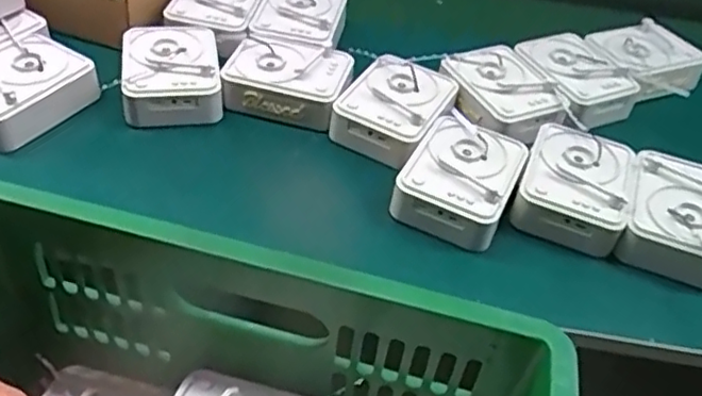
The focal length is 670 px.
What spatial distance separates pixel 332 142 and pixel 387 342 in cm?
25.9

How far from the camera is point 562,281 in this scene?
23.72 inches

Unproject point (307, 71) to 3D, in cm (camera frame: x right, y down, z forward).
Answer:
(-4.6, -13.3, 71.5)

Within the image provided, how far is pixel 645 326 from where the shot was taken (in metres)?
0.56

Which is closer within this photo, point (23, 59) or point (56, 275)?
point (56, 275)

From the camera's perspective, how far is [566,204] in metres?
0.60

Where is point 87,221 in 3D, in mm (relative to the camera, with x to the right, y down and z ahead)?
(-203, 18, 521)

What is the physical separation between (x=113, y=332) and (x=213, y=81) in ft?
0.87

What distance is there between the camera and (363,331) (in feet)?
1.63

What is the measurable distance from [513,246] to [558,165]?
96 mm

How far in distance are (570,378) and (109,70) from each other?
54.4 centimetres

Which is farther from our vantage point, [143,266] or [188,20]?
[188,20]

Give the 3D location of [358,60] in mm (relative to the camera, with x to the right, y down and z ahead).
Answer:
(9, -152, 746)

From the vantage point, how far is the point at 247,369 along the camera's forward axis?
0.58 metres

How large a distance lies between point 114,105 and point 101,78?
0.125 ft

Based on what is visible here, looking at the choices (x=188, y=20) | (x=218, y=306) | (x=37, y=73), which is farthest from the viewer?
(x=188, y=20)

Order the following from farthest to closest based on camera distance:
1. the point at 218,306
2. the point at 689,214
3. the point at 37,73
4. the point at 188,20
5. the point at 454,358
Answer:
the point at 188,20 > the point at 37,73 > the point at 689,214 > the point at 218,306 > the point at 454,358

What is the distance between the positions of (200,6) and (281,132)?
0.20 m

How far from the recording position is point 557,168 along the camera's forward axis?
0.64 meters

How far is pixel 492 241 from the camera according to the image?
0.63m

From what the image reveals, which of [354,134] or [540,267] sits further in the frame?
[354,134]

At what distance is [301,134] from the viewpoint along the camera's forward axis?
706 millimetres

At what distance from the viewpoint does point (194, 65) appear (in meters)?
0.70
